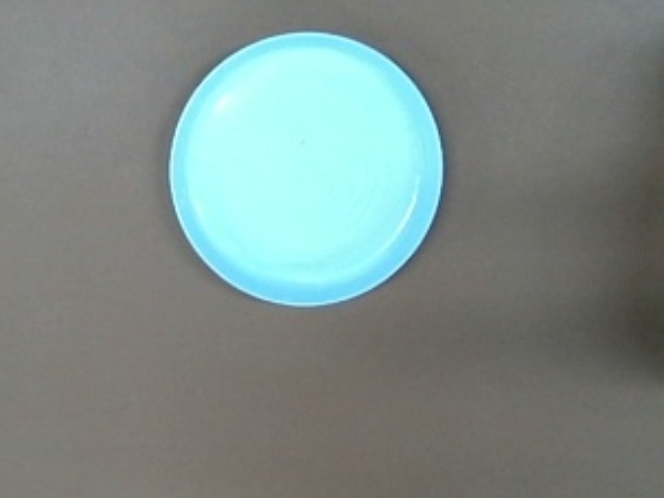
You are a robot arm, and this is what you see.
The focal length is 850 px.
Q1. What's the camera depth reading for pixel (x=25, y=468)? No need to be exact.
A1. ~25 inches

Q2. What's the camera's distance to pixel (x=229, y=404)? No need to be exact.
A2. ~25 inches

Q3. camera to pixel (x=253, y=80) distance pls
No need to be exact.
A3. ~23 inches

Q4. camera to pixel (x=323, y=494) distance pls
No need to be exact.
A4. ~25 inches

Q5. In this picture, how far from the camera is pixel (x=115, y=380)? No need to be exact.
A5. ~24 inches

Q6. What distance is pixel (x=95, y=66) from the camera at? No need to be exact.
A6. ~23 inches

